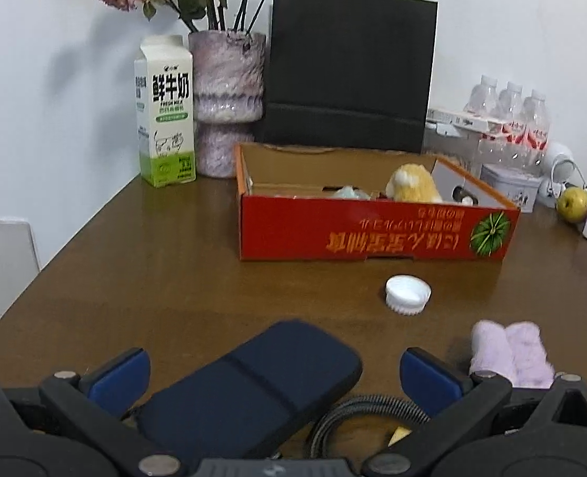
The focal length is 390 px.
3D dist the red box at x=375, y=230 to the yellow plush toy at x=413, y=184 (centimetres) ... 9.4
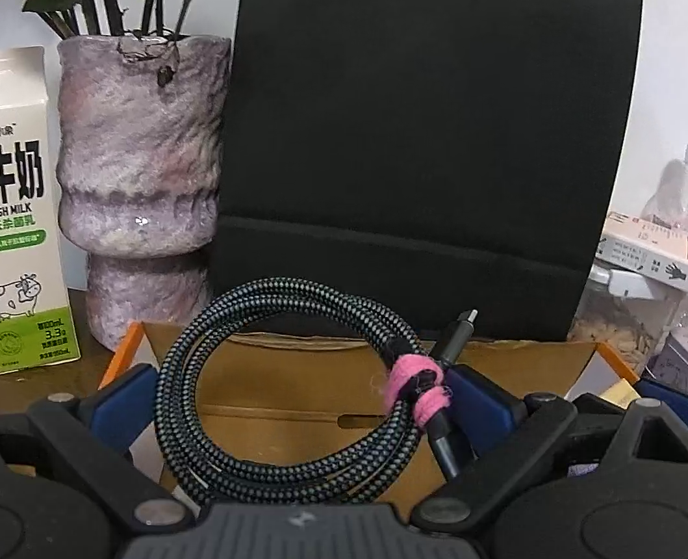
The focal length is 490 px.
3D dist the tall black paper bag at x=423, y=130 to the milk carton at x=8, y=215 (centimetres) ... 27.1
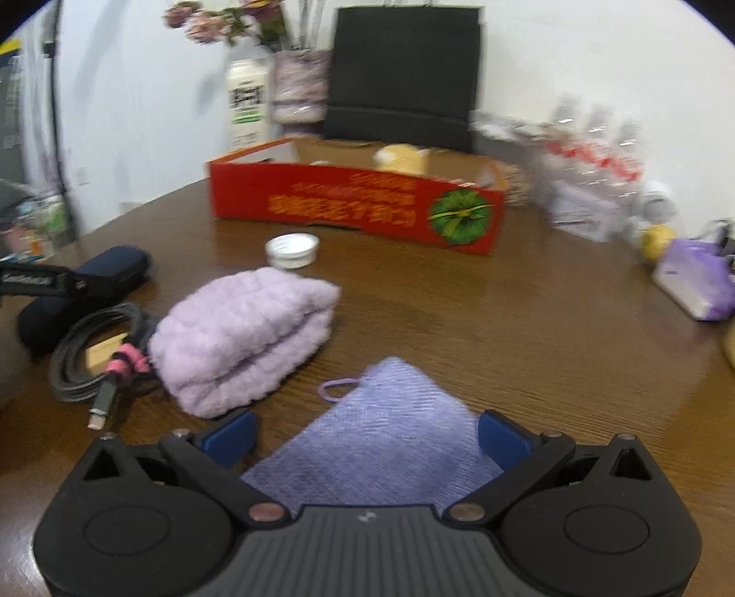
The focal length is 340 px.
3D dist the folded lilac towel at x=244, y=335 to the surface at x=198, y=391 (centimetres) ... 3.3
